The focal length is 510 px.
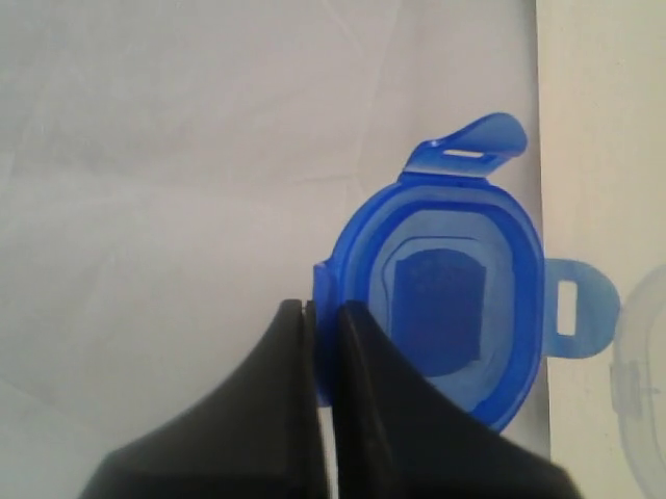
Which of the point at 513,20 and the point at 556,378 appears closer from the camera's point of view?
the point at 556,378

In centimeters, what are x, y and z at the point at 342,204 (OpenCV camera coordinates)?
(1.0, -1.9, 43.6)

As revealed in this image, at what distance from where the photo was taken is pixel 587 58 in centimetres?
43.0

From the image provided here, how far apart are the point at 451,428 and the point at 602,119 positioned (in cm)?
41.0

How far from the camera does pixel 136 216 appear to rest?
15.54 inches

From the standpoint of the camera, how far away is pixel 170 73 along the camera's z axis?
0.42 m

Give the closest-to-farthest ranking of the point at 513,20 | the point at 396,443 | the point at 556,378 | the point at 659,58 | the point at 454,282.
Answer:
the point at 396,443, the point at 454,282, the point at 659,58, the point at 556,378, the point at 513,20

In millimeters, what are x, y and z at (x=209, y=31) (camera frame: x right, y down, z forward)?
(-103, -165, 437)

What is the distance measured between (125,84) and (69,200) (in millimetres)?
102

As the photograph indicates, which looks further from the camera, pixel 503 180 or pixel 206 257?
pixel 503 180

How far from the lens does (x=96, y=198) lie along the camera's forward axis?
1.281 feet

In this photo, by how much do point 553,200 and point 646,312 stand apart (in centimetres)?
13.4

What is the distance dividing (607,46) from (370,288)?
369mm

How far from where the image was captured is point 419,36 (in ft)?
1.59

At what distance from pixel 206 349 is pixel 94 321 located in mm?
82

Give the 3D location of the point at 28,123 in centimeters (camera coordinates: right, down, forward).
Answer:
(-22.8, -7.8, 39.0)

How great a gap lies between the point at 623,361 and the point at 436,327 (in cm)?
28.2

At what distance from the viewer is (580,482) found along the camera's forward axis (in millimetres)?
400

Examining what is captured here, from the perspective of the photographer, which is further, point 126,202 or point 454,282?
point 126,202

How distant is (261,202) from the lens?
1.379 feet

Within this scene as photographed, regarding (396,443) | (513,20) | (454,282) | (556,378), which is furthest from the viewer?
(513,20)

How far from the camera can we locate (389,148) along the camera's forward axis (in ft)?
1.50

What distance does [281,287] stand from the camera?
1.344ft
